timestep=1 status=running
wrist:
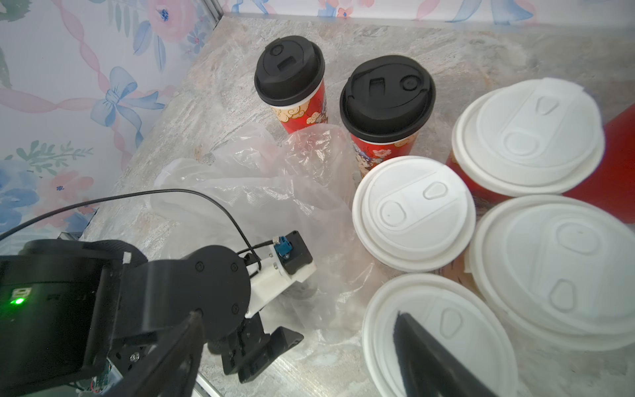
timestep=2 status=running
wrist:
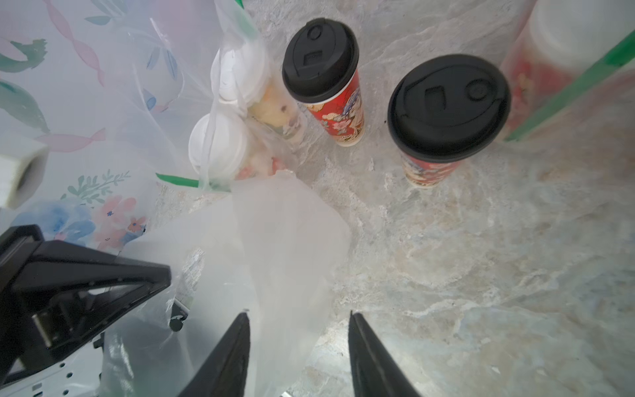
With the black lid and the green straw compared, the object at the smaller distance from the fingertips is the black lid.
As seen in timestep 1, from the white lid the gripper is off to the left.
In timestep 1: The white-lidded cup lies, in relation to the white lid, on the right side of it in the image.
